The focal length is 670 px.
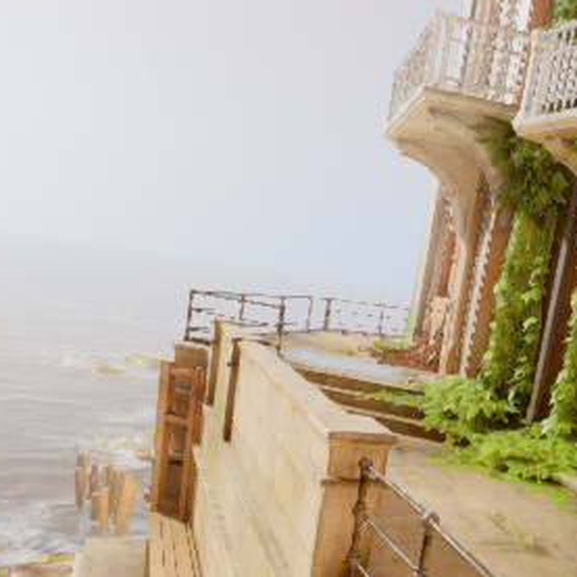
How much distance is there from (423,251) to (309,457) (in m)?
12.1

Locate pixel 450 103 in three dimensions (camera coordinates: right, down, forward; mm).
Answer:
(2608, -2808, 10953)

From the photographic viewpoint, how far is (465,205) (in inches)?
542

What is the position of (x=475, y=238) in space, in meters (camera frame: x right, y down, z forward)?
(3.86, -0.95, 13.64)

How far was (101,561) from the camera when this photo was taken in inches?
562

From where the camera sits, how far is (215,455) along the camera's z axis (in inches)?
404

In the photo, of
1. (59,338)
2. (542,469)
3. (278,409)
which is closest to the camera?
(278,409)

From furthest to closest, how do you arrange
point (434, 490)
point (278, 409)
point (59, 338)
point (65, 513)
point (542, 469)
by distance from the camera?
point (59, 338) → point (65, 513) → point (542, 469) → point (434, 490) → point (278, 409)

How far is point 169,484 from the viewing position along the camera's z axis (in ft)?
43.2

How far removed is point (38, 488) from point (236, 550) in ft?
78.1

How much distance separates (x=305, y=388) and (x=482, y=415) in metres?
4.87

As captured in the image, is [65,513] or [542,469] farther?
[65,513]

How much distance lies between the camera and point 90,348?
2699 inches

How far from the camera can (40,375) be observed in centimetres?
5235

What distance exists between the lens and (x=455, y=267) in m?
14.5

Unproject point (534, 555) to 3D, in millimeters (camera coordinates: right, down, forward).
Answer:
(2289, 2476, 5651)

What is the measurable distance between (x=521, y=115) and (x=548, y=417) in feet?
14.2

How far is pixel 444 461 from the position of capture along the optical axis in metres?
8.39

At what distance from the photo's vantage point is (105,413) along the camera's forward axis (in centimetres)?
4309

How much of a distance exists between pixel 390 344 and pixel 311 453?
12.0 meters

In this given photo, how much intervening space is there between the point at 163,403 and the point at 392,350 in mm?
6246

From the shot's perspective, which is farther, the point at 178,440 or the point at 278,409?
the point at 178,440
